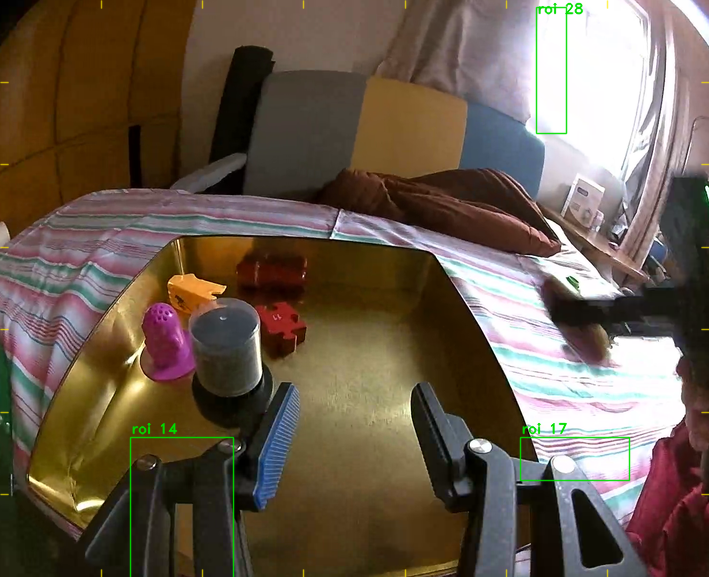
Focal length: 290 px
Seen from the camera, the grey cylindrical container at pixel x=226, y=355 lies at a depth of 14.4cm.
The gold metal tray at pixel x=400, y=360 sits 23.9cm from the camera.
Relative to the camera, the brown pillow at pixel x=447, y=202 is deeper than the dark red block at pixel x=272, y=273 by 24.2cm.
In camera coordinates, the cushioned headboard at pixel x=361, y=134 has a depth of 91.5cm.
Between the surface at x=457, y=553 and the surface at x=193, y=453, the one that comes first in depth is the surface at x=457, y=553.
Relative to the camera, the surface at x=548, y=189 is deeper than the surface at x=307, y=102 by 34.2cm.
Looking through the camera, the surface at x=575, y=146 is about 109.8cm away.
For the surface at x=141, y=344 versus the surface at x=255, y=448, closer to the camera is the surface at x=255, y=448.
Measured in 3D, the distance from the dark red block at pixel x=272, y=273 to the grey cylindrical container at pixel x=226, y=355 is 14.7cm.
